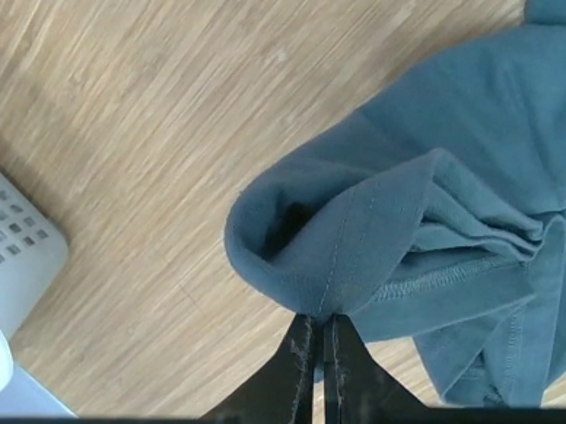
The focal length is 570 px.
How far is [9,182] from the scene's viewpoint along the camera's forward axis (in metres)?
0.370

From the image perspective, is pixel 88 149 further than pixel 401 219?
Yes

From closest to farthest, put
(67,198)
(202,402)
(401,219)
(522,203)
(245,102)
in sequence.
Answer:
(401,219)
(522,203)
(245,102)
(67,198)
(202,402)

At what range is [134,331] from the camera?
1.312ft

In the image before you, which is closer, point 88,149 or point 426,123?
point 426,123

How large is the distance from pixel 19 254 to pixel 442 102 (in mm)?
245

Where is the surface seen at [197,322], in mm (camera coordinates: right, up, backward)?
(-55, -73, -377)

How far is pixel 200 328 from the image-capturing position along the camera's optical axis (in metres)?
0.378

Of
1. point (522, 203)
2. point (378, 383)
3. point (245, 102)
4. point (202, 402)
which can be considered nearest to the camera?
point (378, 383)

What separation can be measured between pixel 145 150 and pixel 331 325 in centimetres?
23.4

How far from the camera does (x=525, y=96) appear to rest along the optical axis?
0.232 metres

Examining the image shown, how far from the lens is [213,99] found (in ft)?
1.013

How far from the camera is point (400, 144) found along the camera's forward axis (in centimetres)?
25.6

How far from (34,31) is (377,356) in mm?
266

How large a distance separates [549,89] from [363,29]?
3.45 inches

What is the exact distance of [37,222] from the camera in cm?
36.4

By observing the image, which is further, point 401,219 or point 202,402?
point 202,402

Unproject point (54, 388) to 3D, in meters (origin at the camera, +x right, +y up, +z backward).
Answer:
(-0.179, -0.139, -0.459)

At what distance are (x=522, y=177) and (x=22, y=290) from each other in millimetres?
267

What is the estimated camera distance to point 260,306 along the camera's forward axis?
354 mm

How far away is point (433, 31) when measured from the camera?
10.07 inches

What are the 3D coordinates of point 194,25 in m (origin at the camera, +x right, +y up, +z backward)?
(-0.043, 0.092, -0.296)

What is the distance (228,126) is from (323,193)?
131mm
